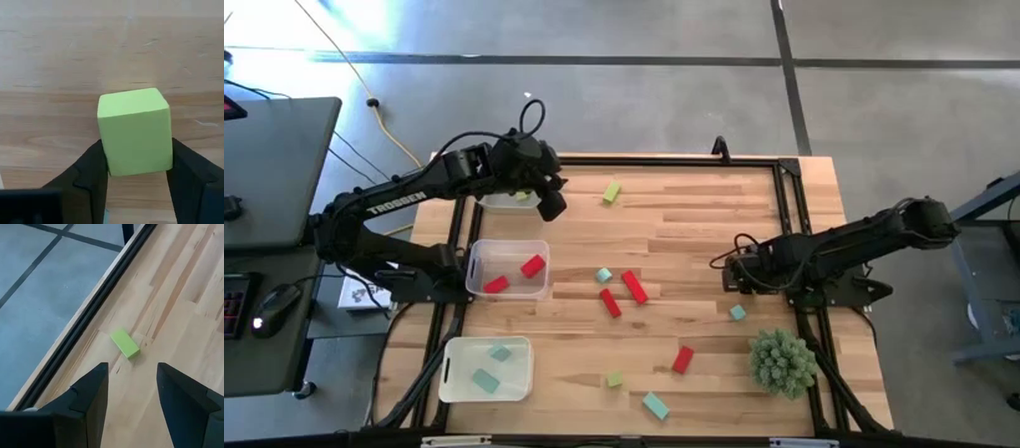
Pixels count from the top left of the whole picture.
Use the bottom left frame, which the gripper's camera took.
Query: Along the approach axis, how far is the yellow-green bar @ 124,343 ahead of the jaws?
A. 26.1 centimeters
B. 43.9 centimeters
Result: A.
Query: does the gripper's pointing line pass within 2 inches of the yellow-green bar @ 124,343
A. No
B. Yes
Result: A.
